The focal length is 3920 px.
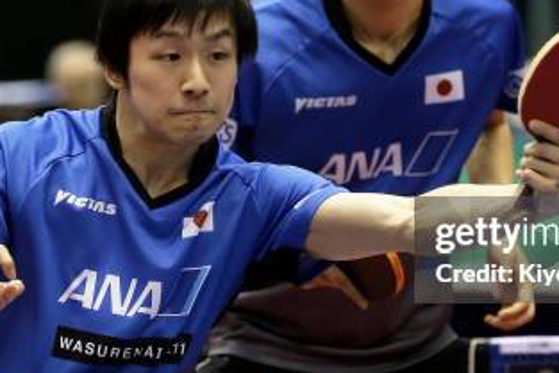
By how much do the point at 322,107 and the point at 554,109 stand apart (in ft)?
7.08

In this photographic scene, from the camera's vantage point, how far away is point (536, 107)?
278 inches

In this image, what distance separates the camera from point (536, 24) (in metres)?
42.9

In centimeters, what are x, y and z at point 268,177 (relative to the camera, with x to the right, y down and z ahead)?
(-2, -2, 776)

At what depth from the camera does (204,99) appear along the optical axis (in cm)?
727

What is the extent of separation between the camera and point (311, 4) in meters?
9.39

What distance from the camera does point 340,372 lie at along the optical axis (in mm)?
9397

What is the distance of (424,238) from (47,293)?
28.2 inches

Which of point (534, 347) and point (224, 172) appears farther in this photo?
point (224, 172)

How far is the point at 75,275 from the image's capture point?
7.40m

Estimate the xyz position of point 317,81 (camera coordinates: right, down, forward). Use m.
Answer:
(0.09, -0.25, 9.21)

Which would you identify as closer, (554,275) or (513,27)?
(554,275)

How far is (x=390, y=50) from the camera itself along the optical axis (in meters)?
9.37

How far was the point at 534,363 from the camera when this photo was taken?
5.56 metres

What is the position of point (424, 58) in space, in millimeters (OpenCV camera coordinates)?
(345, -306, 9322)

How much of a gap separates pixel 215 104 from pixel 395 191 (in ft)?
6.52

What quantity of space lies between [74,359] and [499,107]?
2.53 meters

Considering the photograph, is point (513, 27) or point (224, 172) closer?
point (224, 172)

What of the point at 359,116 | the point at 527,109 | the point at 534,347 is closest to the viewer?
the point at 534,347

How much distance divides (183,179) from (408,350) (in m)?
1.93

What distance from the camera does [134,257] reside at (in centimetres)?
743

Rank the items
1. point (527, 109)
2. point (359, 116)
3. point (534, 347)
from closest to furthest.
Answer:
point (534, 347)
point (527, 109)
point (359, 116)

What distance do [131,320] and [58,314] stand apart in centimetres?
14
